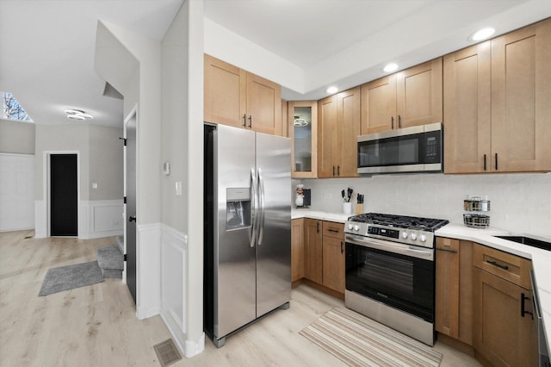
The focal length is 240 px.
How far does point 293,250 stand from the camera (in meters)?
2.89

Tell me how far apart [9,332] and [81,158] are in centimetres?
454

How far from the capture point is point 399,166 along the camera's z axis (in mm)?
2398

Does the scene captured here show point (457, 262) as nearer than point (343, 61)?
Yes

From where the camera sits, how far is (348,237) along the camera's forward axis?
2506mm

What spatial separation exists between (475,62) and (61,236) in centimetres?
816

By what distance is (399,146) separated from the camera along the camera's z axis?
7.91 feet

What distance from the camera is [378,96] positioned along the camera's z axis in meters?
2.62

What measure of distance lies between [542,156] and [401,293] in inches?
57.9

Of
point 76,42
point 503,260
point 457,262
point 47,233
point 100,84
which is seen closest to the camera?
point 503,260

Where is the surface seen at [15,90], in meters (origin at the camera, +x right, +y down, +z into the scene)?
(-3.94, -1.40, 3.64)

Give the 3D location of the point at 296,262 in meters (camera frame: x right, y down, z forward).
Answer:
(0.26, 0.96, 2.94)

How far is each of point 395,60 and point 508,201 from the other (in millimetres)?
1586

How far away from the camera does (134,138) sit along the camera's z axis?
2.59 meters

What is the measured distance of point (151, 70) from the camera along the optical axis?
93.4 inches

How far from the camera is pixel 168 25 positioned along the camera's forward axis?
217 centimetres

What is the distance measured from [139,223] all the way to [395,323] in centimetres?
258

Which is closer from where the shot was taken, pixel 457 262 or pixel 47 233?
pixel 457 262

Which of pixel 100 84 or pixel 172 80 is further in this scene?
pixel 100 84

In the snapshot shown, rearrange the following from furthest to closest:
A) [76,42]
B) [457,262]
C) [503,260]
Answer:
1. [76,42]
2. [457,262]
3. [503,260]

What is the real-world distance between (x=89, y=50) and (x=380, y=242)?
3535mm

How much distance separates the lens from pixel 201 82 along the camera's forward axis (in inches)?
74.6

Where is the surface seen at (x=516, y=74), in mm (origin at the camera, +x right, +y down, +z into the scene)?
(1800, -815, 1796)
